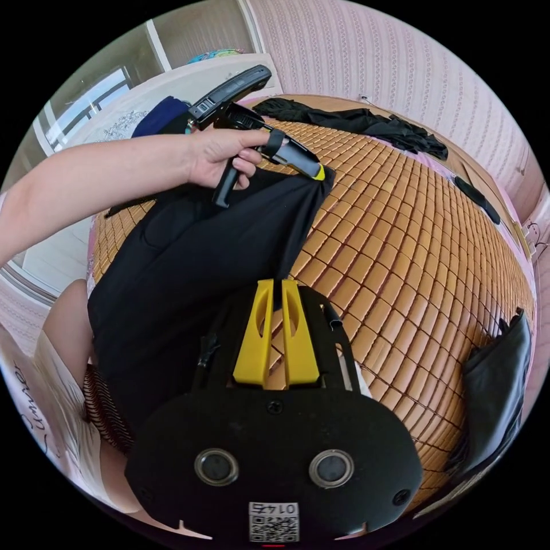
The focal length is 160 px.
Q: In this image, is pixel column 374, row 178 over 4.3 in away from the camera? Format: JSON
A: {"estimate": true}
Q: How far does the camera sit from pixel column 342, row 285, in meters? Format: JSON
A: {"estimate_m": 0.194}
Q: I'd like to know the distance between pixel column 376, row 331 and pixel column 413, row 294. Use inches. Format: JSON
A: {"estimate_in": 3.2}
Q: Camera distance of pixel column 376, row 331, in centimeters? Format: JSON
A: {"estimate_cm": 16.5}
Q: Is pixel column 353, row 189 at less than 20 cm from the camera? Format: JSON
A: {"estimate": false}
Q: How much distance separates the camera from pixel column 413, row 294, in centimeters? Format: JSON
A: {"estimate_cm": 17.2}
